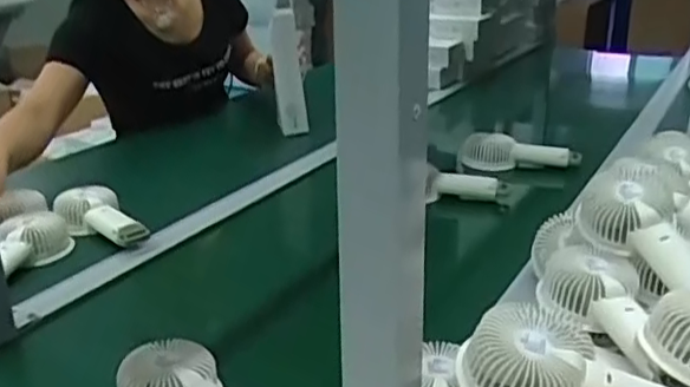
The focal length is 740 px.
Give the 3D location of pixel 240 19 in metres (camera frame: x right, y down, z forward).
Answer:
(-0.217, -0.361, 1.525)

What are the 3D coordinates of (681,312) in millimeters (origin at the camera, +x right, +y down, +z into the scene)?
(260, 92, 568)

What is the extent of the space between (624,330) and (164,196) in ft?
3.782

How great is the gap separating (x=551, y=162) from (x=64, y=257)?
27.15 inches

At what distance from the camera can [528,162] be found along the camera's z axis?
3.626ft

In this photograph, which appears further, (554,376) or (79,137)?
(79,137)

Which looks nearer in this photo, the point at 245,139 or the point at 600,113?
the point at 245,139

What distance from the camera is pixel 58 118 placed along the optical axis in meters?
1.116

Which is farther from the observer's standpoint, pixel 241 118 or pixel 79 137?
pixel 79 137

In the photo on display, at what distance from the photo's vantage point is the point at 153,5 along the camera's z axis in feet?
4.219

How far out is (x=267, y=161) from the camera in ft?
4.563

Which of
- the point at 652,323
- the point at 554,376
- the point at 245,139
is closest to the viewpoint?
the point at 554,376

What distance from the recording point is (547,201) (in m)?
1.140

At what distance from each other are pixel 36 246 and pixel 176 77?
578mm

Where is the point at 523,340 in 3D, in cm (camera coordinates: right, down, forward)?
(12.7, 10.5, 52.3)

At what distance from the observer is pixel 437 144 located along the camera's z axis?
1805 mm

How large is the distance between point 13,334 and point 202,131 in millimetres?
775

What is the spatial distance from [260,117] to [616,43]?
2.915 feet

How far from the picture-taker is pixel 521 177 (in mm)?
1122

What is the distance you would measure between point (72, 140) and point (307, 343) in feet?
5.630

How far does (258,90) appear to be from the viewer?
1475mm

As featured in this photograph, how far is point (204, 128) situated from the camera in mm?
1454

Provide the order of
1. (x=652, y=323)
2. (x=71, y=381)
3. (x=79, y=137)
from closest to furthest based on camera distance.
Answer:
1. (x=652, y=323)
2. (x=71, y=381)
3. (x=79, y=137)
